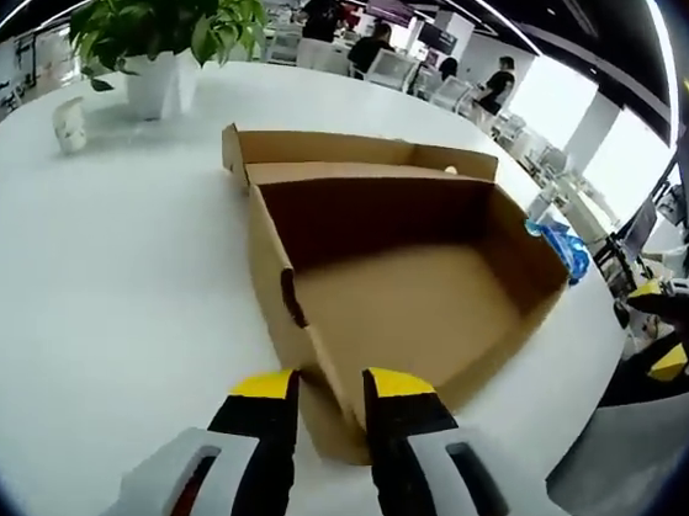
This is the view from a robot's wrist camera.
The straight-line distance between point (514, 182) and the brown shoe box at (409, 296) is 65.8 centimeters.
Measured in 3D, the distance from point (223, 307) to point (512, 224) is 32.5 centimeters.
The z-distance from the camera to the brown shoe box at (409, 296) is 22.4 centimeters.
In camera coordinates, point (491, 155) has a depth of 29.0 centimeters.
When point (512, 224) and point (340, 442) are compared by distance to the camera, the closer is point (340, 442).
Relative to the camera, point (441, 419) sits at a depth of 6.9 centimeters.
Measured from the camera, point (223, 307) is 18.3 centimeters away.
Point (436, 322) and point (491, 155) sit about 23.8 centimeters from each other.
